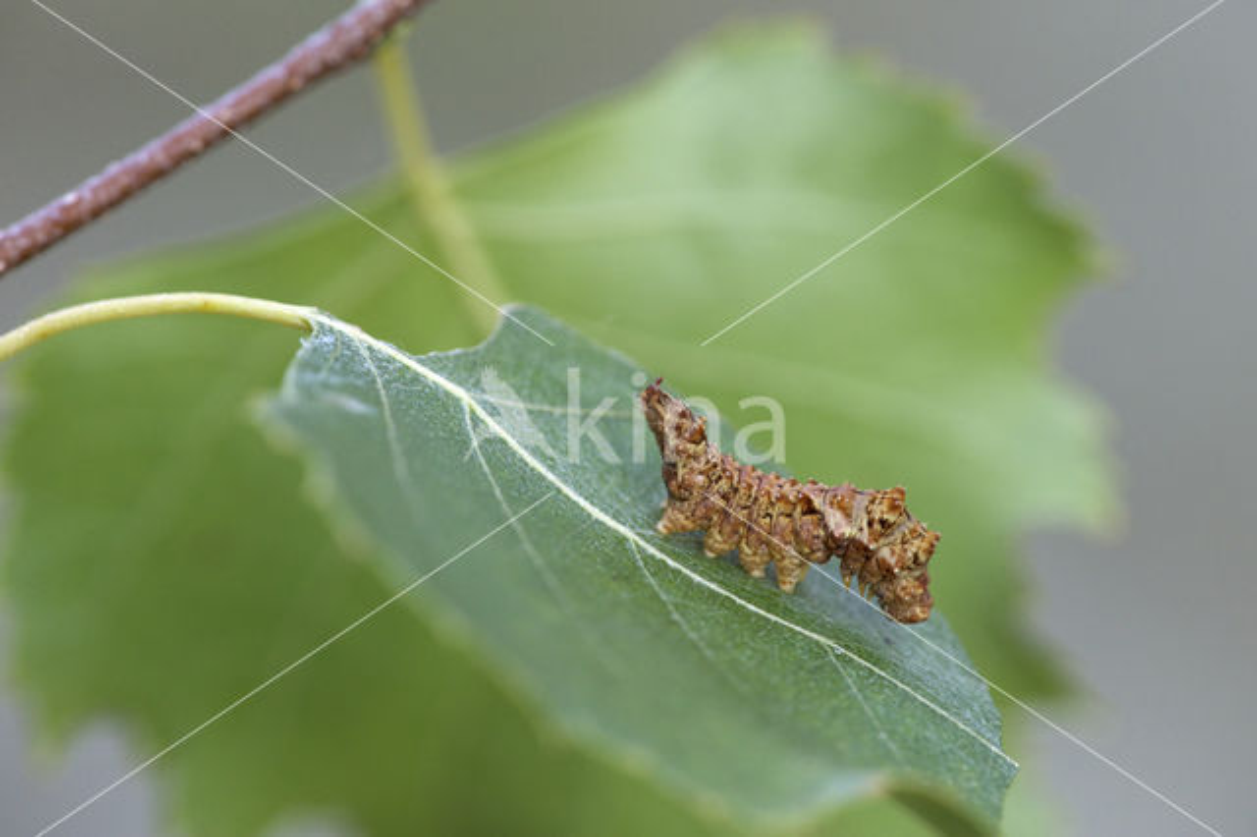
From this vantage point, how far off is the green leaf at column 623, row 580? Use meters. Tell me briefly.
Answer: The range from the camera to the green leaf at column 623, row 580 is 0.087 meters.
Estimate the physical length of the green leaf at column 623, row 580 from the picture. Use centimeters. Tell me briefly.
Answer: The length of the green leaf at column 623, row 580 is about 3.8 centimeters.
